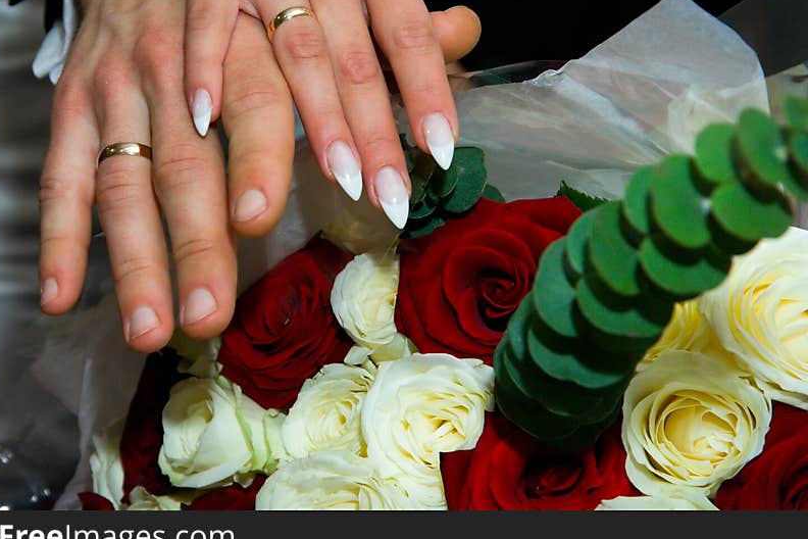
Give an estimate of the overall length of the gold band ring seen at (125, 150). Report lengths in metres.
0.024
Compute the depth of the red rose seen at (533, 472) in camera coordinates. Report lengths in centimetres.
50.2
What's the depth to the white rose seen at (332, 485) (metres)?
0.511
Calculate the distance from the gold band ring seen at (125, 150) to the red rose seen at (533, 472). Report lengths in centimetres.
25.0
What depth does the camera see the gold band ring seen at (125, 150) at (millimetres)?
638
